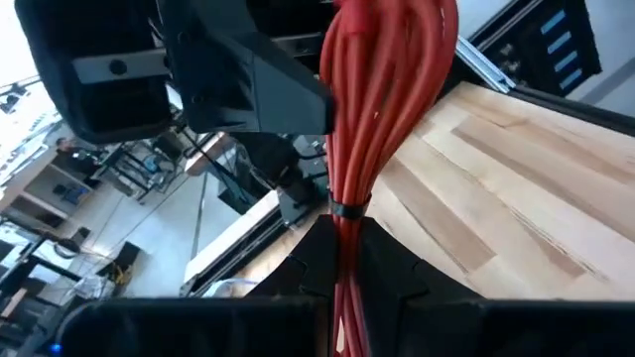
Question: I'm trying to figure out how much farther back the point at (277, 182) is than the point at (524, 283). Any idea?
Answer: 29.6 centimeters

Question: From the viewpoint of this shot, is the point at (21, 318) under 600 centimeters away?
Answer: Yep

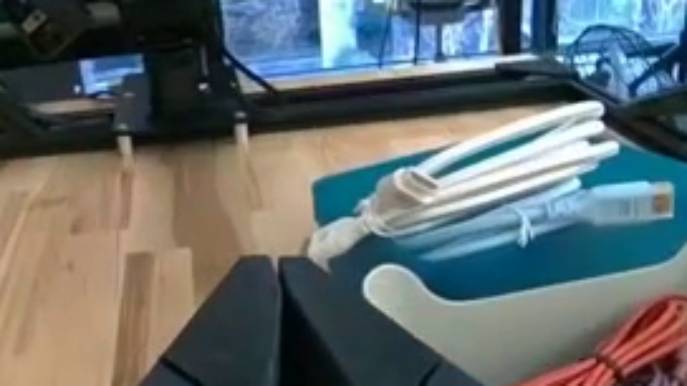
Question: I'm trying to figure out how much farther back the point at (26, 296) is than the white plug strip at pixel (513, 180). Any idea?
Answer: 9.7 centimeters

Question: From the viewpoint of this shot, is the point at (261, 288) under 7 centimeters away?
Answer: Nope

